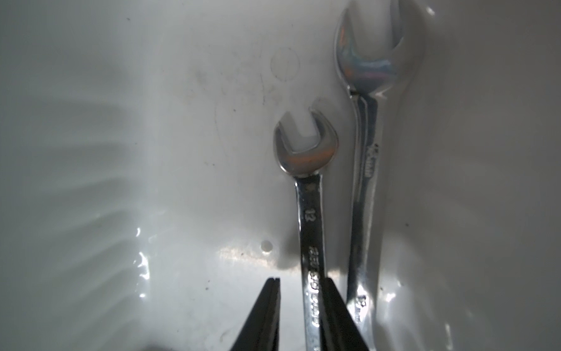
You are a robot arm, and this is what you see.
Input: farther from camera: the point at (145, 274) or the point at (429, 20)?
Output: The point at (145, 274)
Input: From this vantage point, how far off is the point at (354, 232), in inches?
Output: 3.6 inches
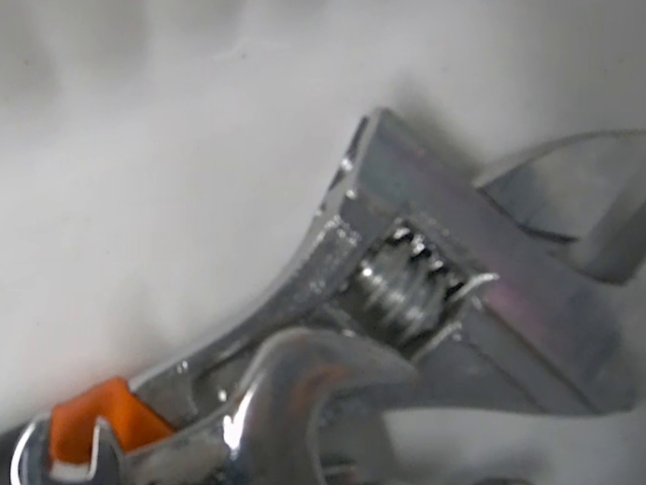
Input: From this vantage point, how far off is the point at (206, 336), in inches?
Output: 4.0 inches
